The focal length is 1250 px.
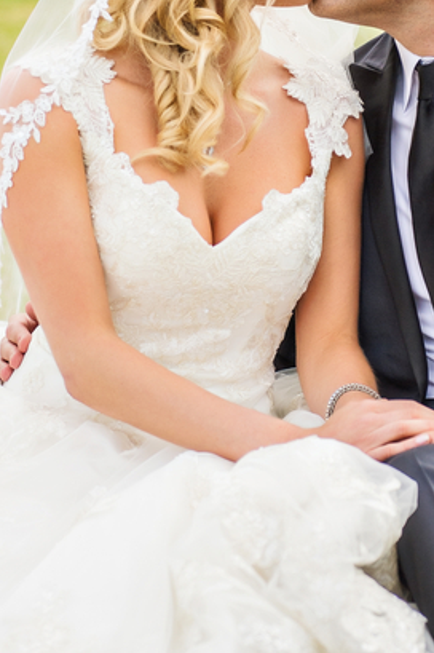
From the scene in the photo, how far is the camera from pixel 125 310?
10.4ft

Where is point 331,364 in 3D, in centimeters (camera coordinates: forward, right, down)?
(336, 31, 10)

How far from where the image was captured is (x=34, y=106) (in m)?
3.04

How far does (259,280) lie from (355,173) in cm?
51

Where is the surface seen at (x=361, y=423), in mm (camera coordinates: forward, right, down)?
(2873, 330, 221)

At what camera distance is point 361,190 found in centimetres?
350

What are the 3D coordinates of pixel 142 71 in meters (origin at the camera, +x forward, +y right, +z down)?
(3.21, -0.19, -0.66)

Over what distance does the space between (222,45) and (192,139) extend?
338mm

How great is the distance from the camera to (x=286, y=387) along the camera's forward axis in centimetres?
353

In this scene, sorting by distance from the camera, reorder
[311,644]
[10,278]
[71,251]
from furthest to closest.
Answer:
[10,278] → [71,251] → [311,644]

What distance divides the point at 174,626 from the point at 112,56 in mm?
1435

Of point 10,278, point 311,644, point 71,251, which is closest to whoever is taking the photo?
point 311,644

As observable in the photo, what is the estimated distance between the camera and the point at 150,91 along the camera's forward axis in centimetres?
318

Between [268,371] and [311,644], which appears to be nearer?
[311,644]

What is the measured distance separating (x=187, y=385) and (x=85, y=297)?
0.32 metres

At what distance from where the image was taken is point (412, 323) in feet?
11.1

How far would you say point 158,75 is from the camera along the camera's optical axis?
3126 mm

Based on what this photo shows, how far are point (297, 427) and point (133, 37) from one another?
3.50ft

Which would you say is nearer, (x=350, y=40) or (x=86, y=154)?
(x=86, y=154)

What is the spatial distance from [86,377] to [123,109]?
2.20ft

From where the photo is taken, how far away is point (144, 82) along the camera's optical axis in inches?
126

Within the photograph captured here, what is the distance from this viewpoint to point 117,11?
3.18 meters

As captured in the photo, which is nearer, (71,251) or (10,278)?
(71,251)
